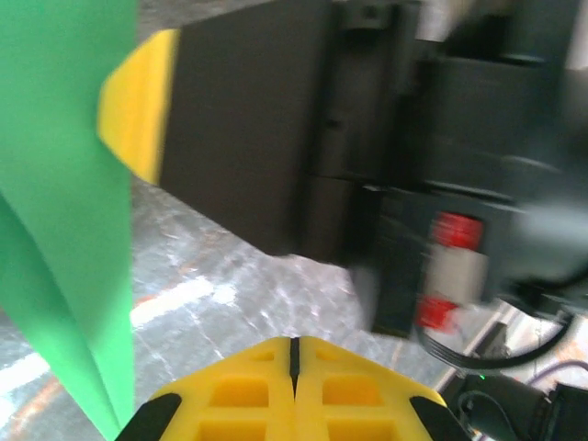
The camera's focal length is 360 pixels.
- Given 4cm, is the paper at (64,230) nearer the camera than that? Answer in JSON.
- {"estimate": false}
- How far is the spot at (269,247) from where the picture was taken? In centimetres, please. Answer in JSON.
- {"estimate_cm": 8.0}
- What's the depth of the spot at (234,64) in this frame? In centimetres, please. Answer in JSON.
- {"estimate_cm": 7.8}
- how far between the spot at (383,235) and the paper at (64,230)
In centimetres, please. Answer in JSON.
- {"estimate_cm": 9.4}
